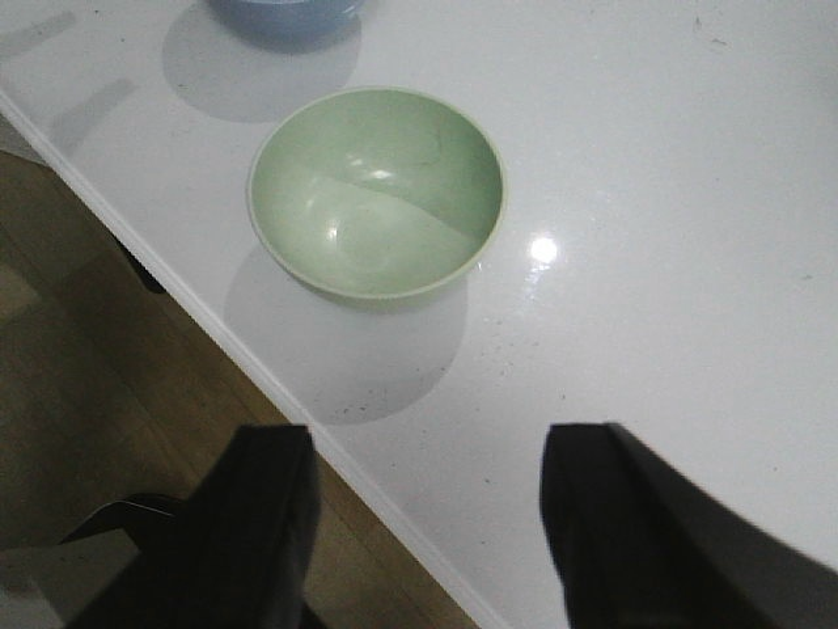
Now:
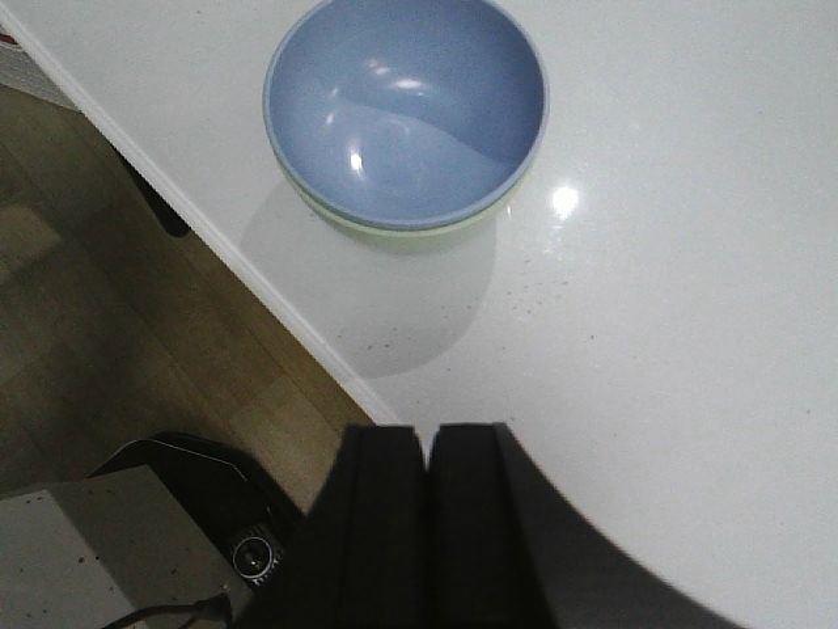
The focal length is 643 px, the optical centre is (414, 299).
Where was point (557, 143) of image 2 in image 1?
[525, 210]
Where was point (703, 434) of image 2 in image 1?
hidden
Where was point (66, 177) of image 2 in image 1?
[46, 235]
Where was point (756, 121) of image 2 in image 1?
[712, 187]
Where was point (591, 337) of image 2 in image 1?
[562, 397]
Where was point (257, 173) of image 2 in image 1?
[236, 241]
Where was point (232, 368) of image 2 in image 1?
[211, 426]
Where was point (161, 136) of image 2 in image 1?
[143, 206]
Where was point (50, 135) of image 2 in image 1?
[32, 194]
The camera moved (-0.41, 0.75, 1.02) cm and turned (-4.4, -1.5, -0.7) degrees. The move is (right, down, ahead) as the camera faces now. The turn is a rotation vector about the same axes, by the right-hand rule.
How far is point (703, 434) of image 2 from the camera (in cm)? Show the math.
Same point in image 1: hidden, so can't triangulate
Depth ≈ 31.7 cm
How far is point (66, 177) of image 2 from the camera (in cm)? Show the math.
Same point in image 1: (46, 235)
Lens distortion: small
Without the rotation = (46, 235) rotated by (4.4, 1.5, 0.7) degrees = (65, 182)
Disparity in y = 182 − 177 = 5 px, too small to triangulate
Depth ≈ 134.0 cm
